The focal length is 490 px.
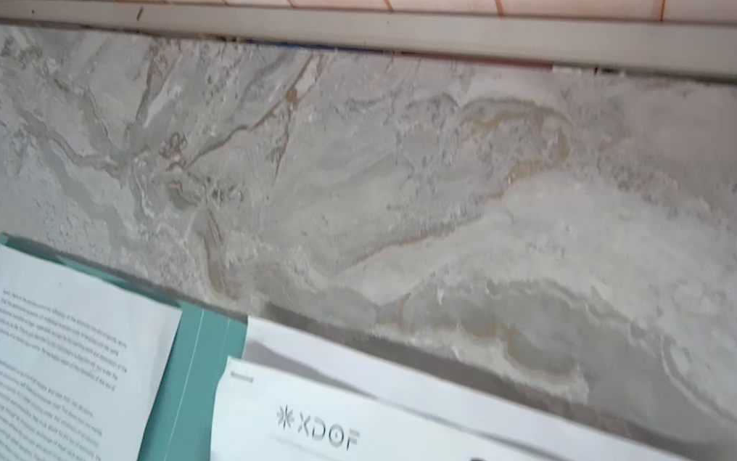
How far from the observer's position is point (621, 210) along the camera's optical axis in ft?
0.647

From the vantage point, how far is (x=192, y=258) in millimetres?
299

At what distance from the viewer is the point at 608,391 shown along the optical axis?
0.188 metres

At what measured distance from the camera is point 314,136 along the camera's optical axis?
27.5 cm

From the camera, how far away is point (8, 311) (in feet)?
1.192

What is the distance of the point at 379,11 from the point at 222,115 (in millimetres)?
116

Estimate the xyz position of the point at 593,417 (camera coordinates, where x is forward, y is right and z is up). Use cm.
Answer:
(18.9, 8.7, -6.8)

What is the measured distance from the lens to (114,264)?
330 mm

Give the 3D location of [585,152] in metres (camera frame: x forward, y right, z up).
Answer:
(0.208, 0.094, 0.032)

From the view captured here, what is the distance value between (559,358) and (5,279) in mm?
388

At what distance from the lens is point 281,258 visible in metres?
0.269

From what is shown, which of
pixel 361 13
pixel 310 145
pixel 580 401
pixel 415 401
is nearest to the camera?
pixel 580 401

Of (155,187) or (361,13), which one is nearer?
(361,13)

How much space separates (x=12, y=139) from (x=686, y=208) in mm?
486

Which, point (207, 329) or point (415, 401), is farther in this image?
point (207, 329)

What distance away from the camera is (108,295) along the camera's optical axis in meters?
0.319

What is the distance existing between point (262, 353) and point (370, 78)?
0.150 metres

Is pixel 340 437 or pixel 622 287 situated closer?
pixel 622 287

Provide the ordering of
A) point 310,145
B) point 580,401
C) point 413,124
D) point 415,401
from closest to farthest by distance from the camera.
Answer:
point 580,401 → point 415,401 → point 413,124 → point 310,145

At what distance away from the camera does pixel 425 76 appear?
9.83 inches

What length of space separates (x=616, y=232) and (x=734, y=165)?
1.89 inches

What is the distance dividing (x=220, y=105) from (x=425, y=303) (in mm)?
183

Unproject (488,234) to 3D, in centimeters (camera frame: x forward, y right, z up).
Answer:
(22.0, 5.5, -0.2)
